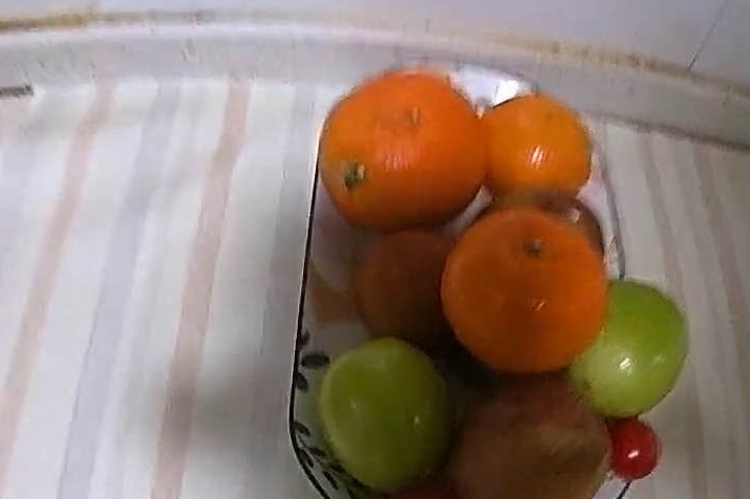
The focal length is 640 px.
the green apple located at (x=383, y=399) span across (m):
0.050
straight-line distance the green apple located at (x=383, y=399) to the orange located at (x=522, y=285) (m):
0.066
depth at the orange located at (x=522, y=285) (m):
0.210
